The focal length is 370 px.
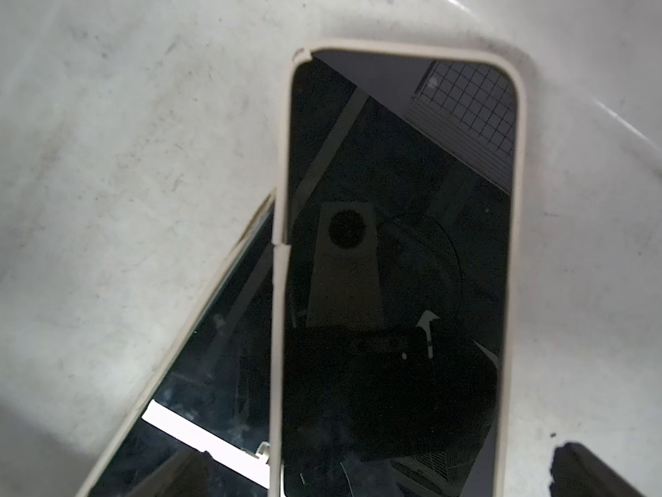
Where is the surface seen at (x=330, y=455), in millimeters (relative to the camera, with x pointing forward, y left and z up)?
(129, -1, -69)

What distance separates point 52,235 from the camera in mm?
141

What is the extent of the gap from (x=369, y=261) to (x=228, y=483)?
0.09 metres

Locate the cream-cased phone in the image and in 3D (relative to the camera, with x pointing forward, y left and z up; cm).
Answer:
(392,300), at (12.5, -2.2, -1.7)

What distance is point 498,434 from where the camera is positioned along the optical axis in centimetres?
12.5

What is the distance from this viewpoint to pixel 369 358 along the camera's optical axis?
12.7 cm

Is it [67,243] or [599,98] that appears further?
[67,243]

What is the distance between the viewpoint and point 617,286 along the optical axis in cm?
12.4

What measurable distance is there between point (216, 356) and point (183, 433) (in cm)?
2.8

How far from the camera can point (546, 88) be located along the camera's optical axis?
12.2 cm

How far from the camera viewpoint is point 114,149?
0.14m

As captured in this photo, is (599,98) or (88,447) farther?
(88,447)

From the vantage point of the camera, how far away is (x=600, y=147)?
122 mm

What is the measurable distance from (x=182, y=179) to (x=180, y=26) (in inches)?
1.88

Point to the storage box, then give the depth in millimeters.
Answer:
(31, 165), 140 millimeters

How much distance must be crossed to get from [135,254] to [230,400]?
5.9cm

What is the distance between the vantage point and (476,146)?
0.396 feet

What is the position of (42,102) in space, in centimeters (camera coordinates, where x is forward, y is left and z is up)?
(13.8, 9.6, 4.6)
